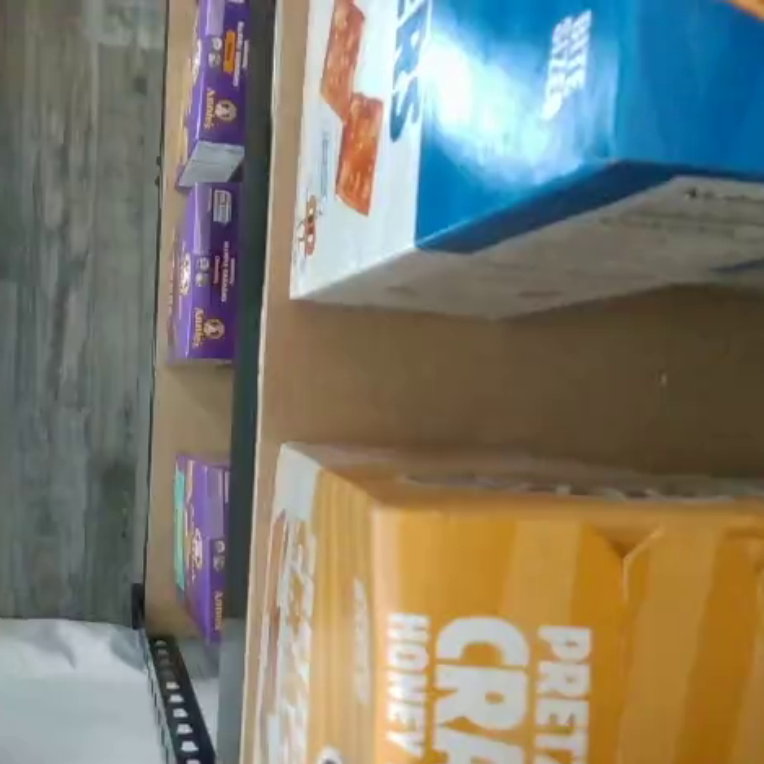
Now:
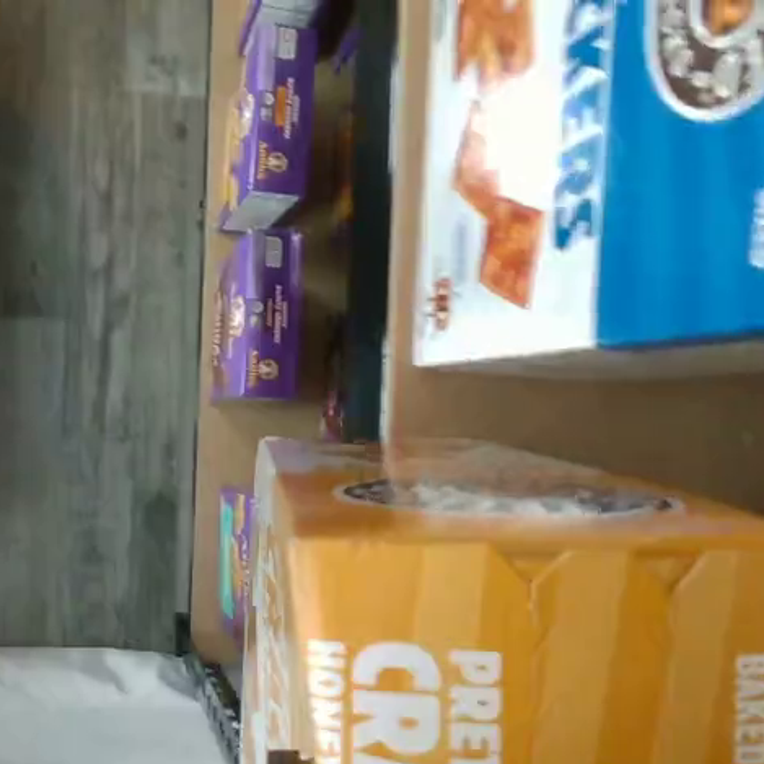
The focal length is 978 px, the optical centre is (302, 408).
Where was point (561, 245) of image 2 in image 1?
[394, 135]
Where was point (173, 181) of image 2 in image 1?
[132, 138]
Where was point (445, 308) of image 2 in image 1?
[312, 230]
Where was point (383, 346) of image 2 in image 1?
[264, 279]
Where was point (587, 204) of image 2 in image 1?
[415, 82]
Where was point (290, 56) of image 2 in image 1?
[241, 1]
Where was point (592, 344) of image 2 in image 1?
[413, 245]
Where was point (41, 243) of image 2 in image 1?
out of view
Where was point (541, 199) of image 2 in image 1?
[383, 87]
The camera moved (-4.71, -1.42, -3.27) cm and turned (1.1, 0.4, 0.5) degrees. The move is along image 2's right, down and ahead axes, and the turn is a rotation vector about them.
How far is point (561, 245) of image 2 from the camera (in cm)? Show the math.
Same point in image 1: (394, 135)
Lens distortion: small
Without the rotation = (394, 135) rotated by (-1.1, -0.4, -0.5) degrees = (384, 155)
Parallax in x = 384 - 561 = -177 px
Pixels from centre = 384 - 302 = 82 px
Depth = (focal length · move right - pixels from centre · move ahead) / parallax = (978 · (-4.71) - 82 · (-3.27)) / (-177) = (-4606.38 - (-268.14)) / (-177) = -4338.24 / (-177) = 24.5 cm
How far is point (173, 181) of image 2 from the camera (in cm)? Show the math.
Same point in image 1: (132, 138)
Lens distortion: small
Without the rotation = (132, 138) rotated by (-1.1, -0.4, -0.5) degrees = (124, 159)
Parallax in x = 124 - 173 = -49 px
Pixels from centre = 124 - 302 = -178 px
Depth = (focal length · move right - pixels from centre · move ahead) / parallax = (978 · (-4.71) - (-178) · (-3.27)) / (-49) = (-4606.38 - 582.06) / (-49) = -5188.44 / (-49) = 105.9 cm
